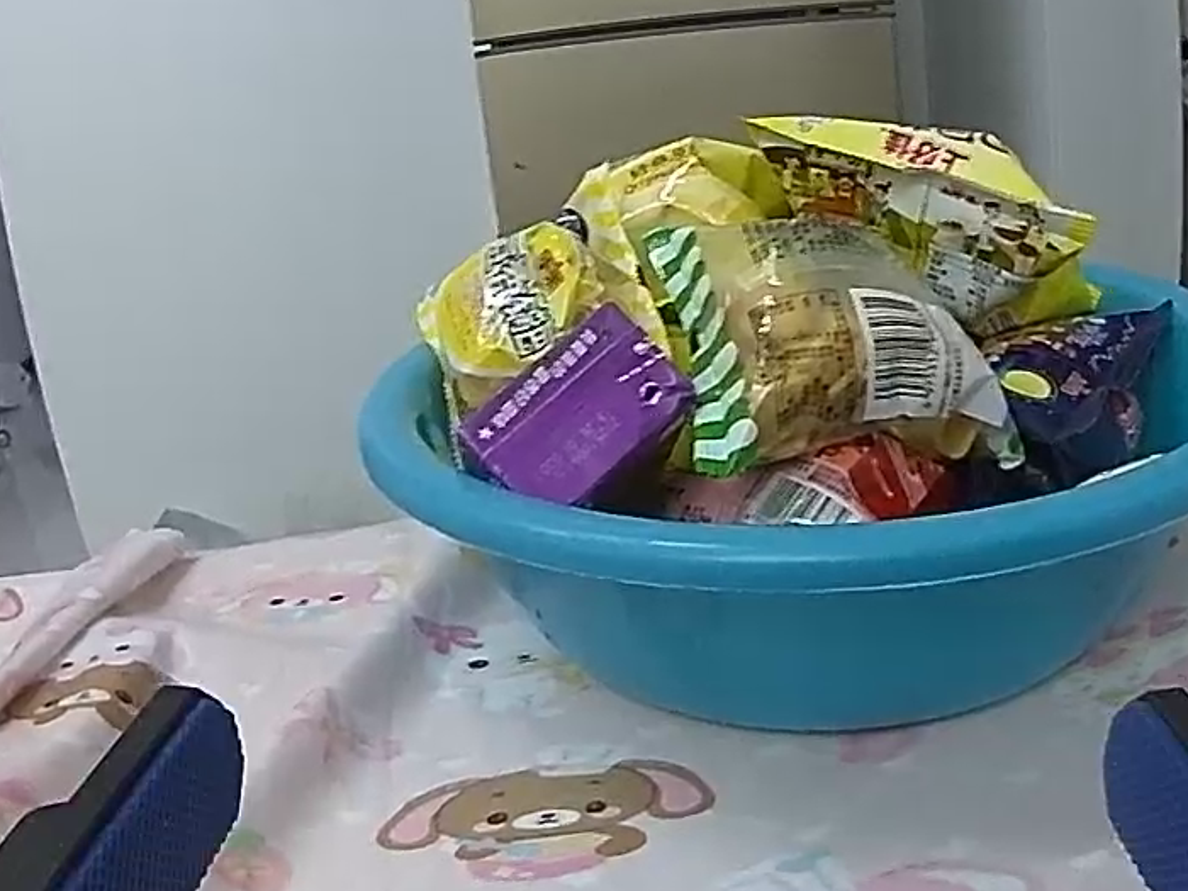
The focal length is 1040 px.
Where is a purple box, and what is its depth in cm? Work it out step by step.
Pixel: (605, 401)
Endpoints: (534, 368), (622, 474)
Size in the image = sqrt((622 - 534)^2 + (474 - 368)^2) = 138 px
True size: about 4.1 cm
Depth = focal length * true size / size in the image = 1040 * 4.1 / 138 = 30.9 cm
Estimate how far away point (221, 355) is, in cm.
175.8
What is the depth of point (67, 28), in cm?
152.6
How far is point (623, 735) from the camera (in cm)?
32.8
